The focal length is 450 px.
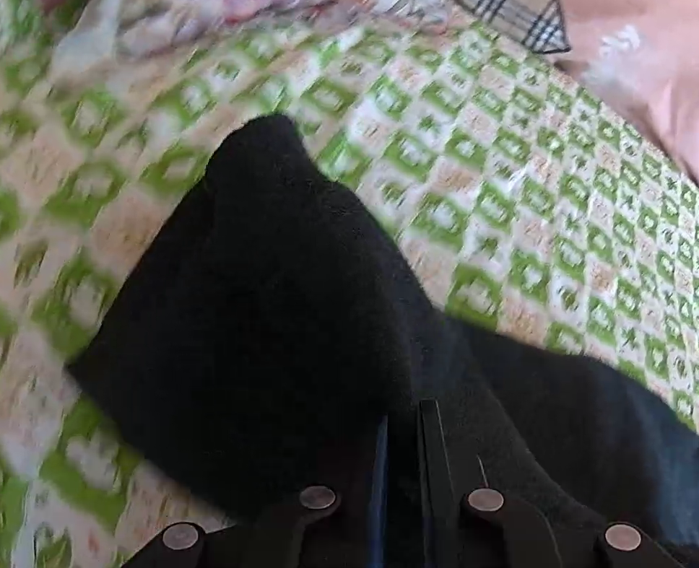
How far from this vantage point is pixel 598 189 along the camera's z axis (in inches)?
16.34

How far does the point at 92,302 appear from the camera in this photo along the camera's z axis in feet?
0.583

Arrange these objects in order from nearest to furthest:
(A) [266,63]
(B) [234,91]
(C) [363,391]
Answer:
(C) [363,391] → (B) [234,91] → (A) [266,63]

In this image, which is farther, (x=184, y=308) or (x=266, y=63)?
(x=266, y=63)

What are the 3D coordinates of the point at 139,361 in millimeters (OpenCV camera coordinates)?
(-82, 29, 158)

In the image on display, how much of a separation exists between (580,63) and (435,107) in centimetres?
27.9

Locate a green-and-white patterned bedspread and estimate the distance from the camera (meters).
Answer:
[554,216], 0.366 meters

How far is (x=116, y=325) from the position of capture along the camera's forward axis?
168 mm

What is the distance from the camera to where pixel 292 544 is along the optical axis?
0.209 feet

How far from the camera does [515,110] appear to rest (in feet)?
1.392

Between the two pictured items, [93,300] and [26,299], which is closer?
[26,299]

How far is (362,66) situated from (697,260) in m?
0.484

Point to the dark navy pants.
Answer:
(281, 317)

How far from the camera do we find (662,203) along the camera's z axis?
458 millimetres

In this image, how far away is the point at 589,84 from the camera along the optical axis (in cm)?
48.9

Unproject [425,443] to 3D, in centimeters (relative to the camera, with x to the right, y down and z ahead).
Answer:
(1.7, 3.6, 9.5)

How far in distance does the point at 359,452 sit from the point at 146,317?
0.373 ft

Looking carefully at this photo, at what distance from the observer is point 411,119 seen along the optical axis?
348mm

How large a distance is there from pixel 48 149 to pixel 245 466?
196mm
